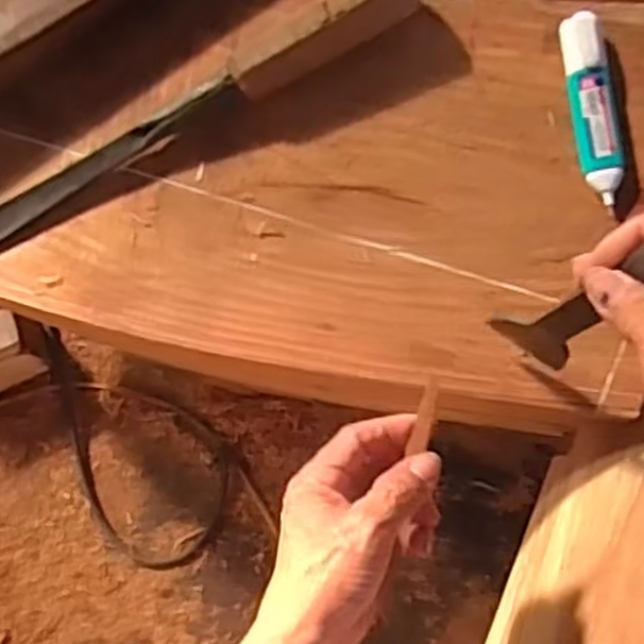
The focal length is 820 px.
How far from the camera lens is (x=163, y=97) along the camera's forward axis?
578mm

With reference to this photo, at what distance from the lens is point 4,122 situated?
60.4cm

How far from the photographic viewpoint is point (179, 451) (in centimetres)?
88.7

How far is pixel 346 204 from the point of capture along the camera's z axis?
553 mm

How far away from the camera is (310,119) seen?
0.565 meters

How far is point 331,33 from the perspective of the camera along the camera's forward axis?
0.543 metres

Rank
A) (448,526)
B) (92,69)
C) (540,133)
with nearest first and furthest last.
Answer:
(540,133)
(92,69)
(448,526)

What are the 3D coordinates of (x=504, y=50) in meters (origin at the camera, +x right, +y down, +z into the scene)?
(0.115, -0.167, 0.558)

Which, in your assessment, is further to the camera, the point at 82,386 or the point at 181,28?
the point at 82,386

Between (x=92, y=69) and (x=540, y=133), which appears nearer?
(x=540, y=133)

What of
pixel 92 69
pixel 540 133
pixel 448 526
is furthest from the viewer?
pixel 448 526

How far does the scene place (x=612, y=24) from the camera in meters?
0.546

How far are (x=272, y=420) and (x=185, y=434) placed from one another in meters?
0.098

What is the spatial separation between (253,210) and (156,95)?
10.4 cm

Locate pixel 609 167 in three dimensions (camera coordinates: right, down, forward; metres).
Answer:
(0.173, -0.090, 0.518)

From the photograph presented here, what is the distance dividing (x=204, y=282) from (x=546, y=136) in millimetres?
235

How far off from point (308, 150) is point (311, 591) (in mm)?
296

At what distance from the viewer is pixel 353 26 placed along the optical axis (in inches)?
21.34

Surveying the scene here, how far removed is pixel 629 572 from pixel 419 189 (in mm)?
276

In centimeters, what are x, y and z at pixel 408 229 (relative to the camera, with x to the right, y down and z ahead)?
(5.6, -5.7, 54.6)

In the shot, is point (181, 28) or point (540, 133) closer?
point (540, 133)

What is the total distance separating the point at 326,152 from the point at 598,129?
168mm

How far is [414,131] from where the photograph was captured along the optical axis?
55.8cm
